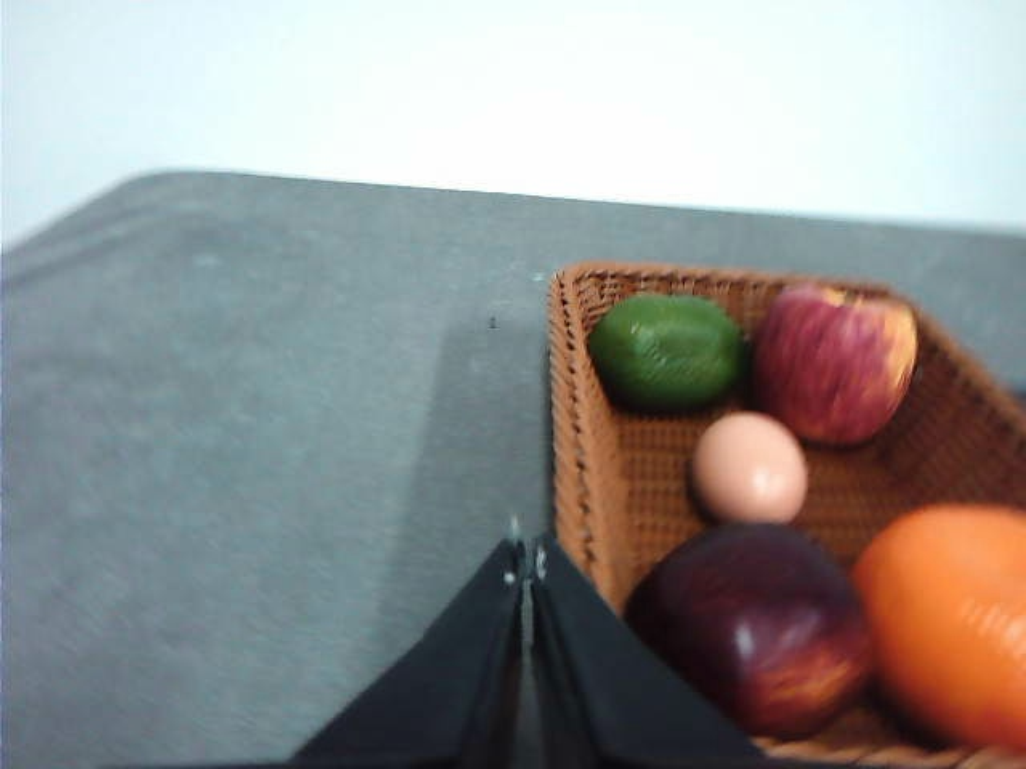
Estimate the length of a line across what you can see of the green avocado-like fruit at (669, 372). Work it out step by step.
Actual size ≈ 6.1 cm
Edges: (669, 293), (669, 415)
Size in the image = 415 − 293 = 122 px
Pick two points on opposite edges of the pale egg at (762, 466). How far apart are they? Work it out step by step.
Actual size ≈ 4.4 cm
Edges: (693, 465), (806, 468)
Size in the image = √((806 − 693)² + (468 − 465)²) = 113 px
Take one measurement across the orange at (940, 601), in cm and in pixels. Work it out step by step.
Actual size ≈ 7.0 cm
Edges: (940, 507), (940, 732)
Size in the image = 732 − 507 = 225 px
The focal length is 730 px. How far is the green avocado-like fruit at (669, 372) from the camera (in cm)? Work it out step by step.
Depth = focal length × actual size ÷ size in the image = 730 × 6.1 ÷ 122 = 36.5 cm
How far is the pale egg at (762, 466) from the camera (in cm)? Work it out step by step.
Depth = focal length × actual size ÷ size in the image = 730 × 4.4 ÷ 113 = 28.4 cm
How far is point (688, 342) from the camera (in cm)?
34.9
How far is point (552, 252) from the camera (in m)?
0.60
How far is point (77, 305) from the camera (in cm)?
45.3
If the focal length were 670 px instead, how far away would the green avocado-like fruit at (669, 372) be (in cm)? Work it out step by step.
Depth = focal length × actual size ÷ size in the image = 670 × 6.1 ÷ 122 = 33.5 cm
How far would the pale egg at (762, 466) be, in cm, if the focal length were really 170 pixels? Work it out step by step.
Depth = focal length × actual size ÷ size in the image = 170 × 4.4 ÷ 113 = 6.6 cm
